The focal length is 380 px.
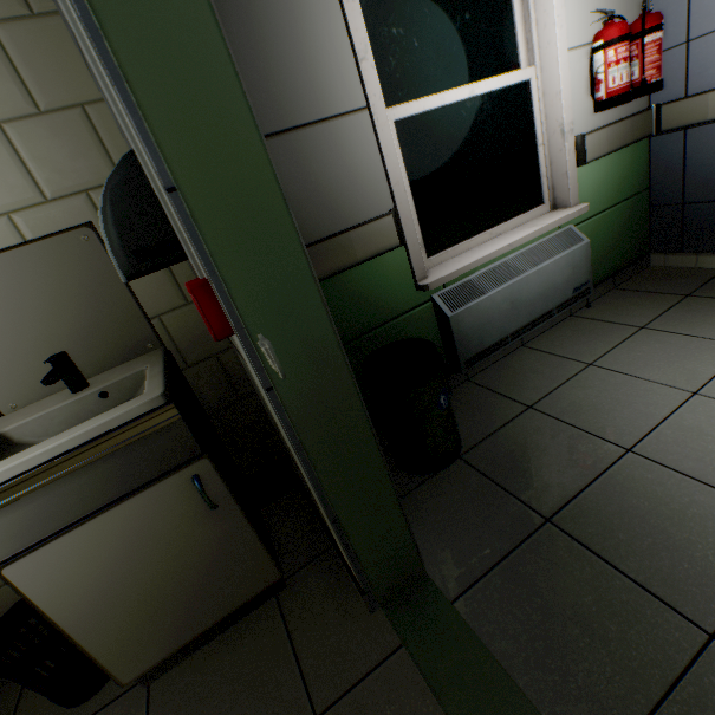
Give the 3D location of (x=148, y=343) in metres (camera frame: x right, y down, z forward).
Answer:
(-0.86, -0.06, 1.57)

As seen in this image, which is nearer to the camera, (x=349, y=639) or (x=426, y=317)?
(x=349, y=639)

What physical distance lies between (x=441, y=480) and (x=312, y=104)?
178cm

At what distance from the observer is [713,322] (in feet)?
7.02

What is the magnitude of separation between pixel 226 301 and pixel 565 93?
2.48 metres

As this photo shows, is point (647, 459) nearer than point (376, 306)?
Yes

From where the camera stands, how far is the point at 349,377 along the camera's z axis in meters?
1.03

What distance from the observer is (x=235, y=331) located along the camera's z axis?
91 cm

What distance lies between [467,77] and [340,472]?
2.27 meters

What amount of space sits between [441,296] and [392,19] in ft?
4.57

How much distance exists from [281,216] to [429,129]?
5.24 feet

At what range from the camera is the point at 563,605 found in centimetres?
118

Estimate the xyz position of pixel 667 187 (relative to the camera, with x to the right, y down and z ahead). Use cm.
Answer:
(225, -124, 270)

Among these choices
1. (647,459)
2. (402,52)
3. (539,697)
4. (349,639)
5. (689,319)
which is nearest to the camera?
(539,697)

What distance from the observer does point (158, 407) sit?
108cm

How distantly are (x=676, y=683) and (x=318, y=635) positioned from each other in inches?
40.4

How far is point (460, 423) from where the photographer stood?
81.8 inches

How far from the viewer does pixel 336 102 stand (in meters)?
1.67

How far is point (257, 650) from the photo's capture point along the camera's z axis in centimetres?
136

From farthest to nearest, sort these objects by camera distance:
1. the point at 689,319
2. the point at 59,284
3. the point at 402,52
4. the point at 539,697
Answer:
the point at 689,319
the point at 402,52
the point at 59,284
the point at 539,697

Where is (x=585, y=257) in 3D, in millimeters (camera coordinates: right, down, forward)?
(1509, -666, 2466)

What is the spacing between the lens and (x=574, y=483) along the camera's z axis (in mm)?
1528

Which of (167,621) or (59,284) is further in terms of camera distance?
(59,284)
